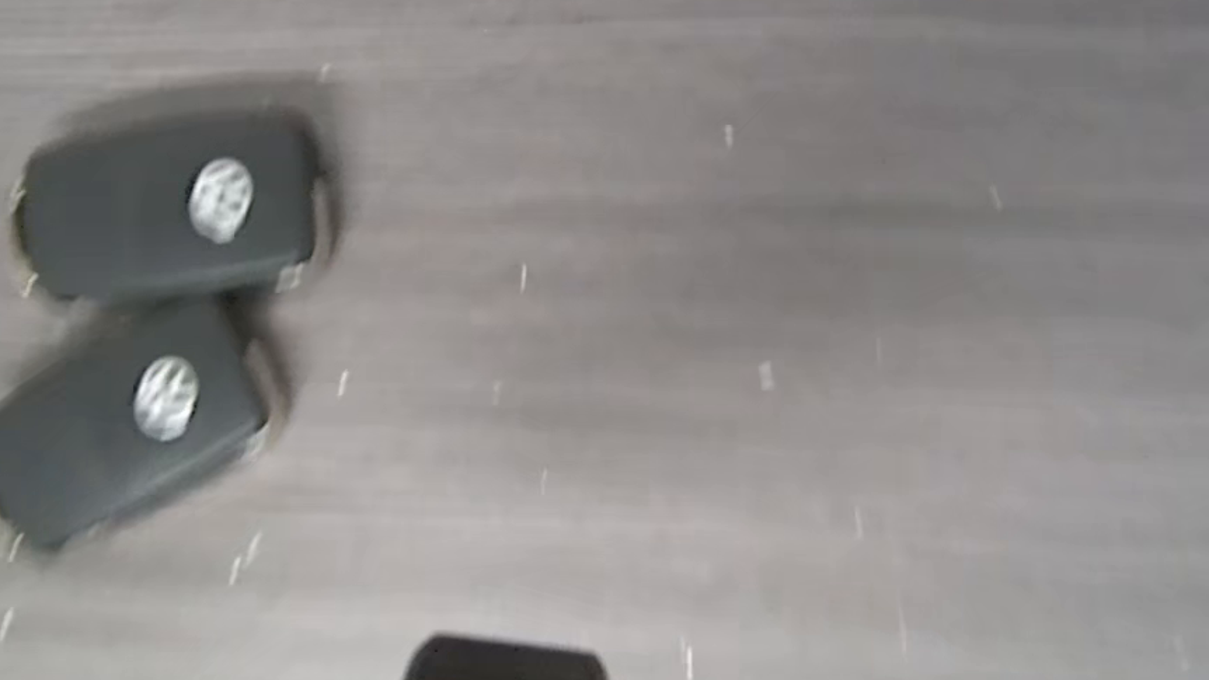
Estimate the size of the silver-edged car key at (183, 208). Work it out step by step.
Actual span ≈ 7.0 cm
Edges: (11, 226), (328, 193)
Span in pixels = √((328 − 11)² + (226 − 193)²) = 319 px
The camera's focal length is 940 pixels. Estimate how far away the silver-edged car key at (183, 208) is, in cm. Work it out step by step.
Depth = focal length × actual span / span in pixels = 940 × 7.0 / 319 = 20.6 cm
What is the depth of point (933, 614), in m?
0.193
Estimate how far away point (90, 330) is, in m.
0.217
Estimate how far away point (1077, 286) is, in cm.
18.9
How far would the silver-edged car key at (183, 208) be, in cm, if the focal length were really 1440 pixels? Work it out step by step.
Depth = focal length × actual span / span in pixels = 1440 × 7.0 / 319 = 31.6 cm
